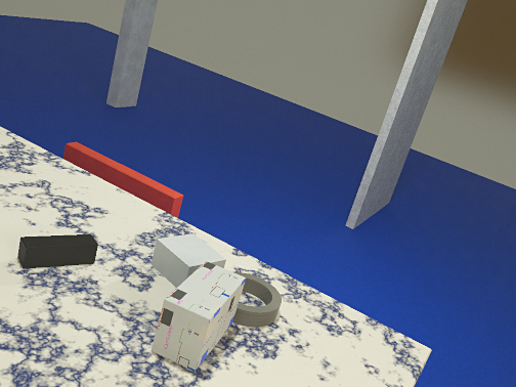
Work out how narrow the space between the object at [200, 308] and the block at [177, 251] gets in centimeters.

3.4

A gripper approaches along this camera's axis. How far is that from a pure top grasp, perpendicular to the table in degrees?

70

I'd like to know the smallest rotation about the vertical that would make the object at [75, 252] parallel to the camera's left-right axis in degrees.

34

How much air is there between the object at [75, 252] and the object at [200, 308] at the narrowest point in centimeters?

16.0

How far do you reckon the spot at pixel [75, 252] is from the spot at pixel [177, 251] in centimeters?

14.2

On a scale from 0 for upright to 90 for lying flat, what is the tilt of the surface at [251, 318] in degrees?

0

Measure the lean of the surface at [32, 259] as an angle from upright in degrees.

0

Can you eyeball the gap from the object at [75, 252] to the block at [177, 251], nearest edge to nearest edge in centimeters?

8.5

